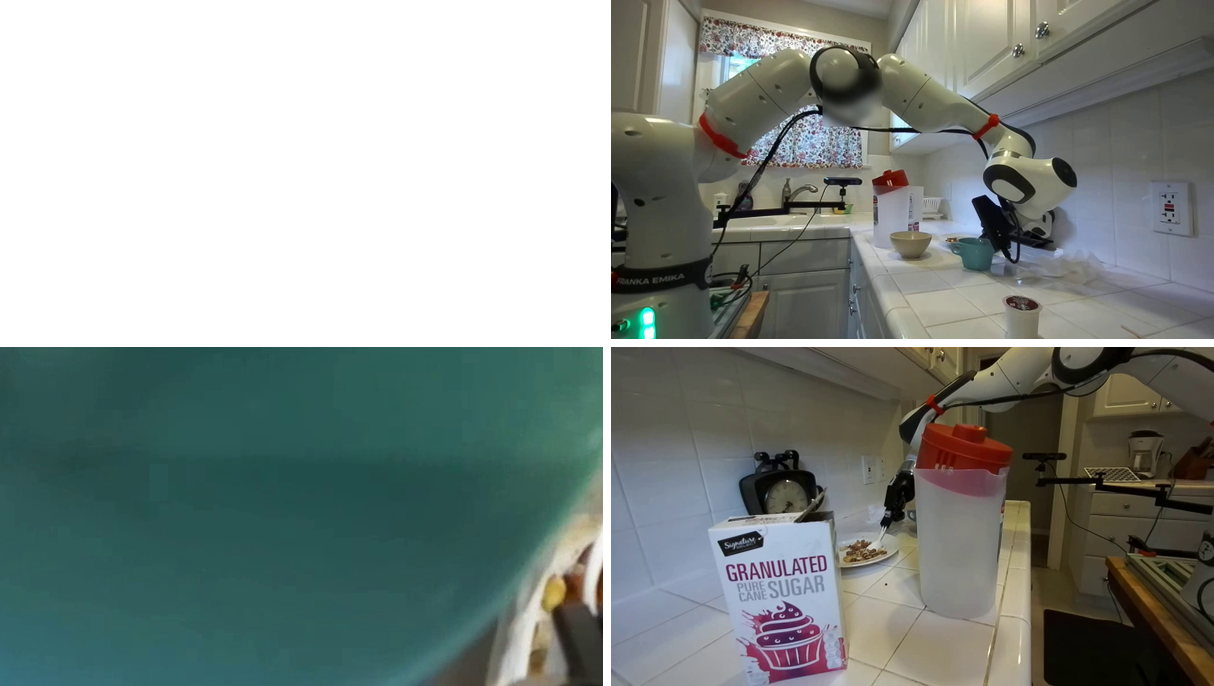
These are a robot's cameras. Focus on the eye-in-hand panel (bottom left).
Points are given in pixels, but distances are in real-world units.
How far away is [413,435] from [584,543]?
0.540 feet

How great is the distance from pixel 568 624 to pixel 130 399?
9.1 cm

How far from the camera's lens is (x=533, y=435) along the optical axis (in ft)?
0.291

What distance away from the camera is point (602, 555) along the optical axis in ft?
0.838

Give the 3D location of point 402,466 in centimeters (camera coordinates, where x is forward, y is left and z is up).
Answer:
(9.1, -1.1, 0.5)

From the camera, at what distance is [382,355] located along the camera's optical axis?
0.315 ft

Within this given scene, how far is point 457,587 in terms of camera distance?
0.266 feet

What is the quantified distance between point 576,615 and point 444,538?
0.080 meters

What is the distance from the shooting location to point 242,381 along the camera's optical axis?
0.327 feet

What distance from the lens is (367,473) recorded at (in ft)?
0.300

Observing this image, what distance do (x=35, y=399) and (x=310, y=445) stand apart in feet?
0.095

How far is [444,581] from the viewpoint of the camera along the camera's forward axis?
8.2 cm

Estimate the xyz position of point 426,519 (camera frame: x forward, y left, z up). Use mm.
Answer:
(87, -13, 0)

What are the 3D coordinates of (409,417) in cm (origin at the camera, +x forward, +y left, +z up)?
(9.3, -1.2, 1.1)

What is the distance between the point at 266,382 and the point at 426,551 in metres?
0.029

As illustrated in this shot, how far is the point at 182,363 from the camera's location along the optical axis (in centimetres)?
10.1

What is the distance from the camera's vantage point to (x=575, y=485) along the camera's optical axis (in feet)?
0.282
